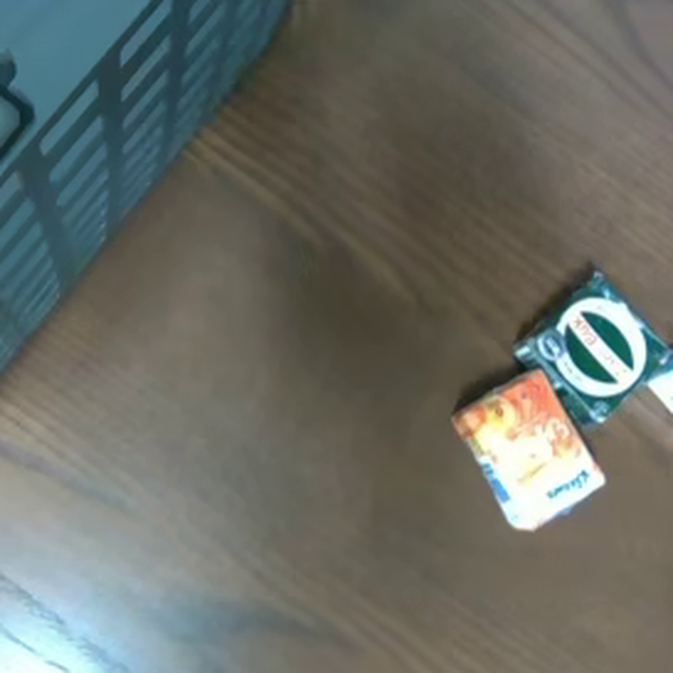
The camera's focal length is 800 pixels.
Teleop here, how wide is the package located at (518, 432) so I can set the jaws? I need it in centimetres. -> Around 5 cm.
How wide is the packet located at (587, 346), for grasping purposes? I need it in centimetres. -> Around 6 cm.
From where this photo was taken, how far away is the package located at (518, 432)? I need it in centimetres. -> Around 43 cm.
